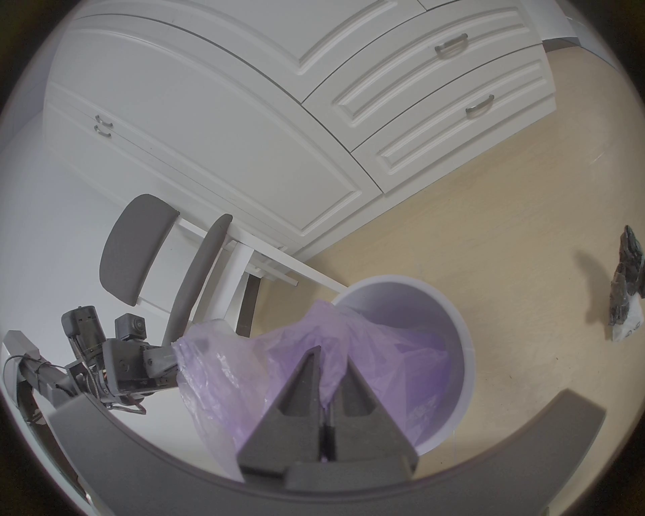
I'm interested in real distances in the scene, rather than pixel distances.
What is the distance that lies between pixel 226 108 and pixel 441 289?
0.701 m

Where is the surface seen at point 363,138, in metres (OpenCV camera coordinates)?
(0.112, -0.319, 0.403)

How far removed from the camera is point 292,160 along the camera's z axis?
0.457 m

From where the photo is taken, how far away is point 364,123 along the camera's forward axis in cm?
36.9

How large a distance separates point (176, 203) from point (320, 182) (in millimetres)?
573

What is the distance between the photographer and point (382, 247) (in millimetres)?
558

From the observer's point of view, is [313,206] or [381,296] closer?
[381,296]

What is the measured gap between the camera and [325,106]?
1.111 feet

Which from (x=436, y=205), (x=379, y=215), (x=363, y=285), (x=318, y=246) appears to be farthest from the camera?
(x=318, y=246)

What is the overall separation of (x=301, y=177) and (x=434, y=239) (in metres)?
0.426

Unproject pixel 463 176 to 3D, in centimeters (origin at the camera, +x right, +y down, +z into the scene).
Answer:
(44.2, -25.6, 42.0)

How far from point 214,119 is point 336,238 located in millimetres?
600

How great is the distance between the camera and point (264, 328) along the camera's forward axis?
0.884 metres

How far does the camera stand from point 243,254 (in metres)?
0.339

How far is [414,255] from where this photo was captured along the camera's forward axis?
1.506 ft

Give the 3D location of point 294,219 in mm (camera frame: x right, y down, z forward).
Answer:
(-101, -147, 638)

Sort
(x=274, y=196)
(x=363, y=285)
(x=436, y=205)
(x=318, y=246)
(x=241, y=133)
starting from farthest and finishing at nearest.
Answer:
1. (x=318, y=246)
2. (x=274, y=196)
3. (x=436, y=205)
4. (x=241, y=133)
5. (x=363, y=285)

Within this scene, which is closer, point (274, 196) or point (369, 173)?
point (369, 173)

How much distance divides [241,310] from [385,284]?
103.4 cm

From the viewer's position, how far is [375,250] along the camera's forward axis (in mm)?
575

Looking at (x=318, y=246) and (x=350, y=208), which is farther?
(x=318, y=246)

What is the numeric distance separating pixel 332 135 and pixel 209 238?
1.275 feet

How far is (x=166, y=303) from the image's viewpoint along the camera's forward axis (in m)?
0.713
